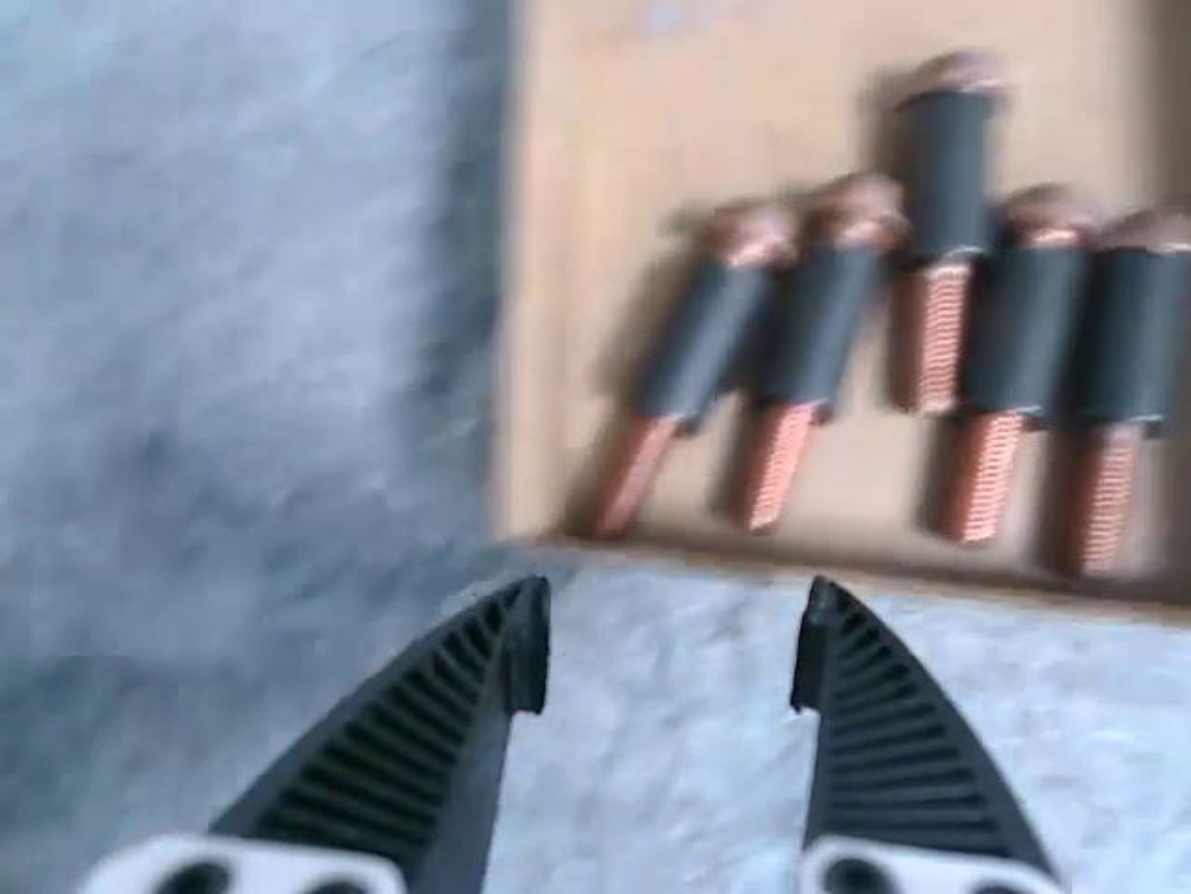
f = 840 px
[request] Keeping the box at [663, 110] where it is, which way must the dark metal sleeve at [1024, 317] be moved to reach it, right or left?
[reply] left
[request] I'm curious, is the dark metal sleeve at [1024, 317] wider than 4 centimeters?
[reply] No
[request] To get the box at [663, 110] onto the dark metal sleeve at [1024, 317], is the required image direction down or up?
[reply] down
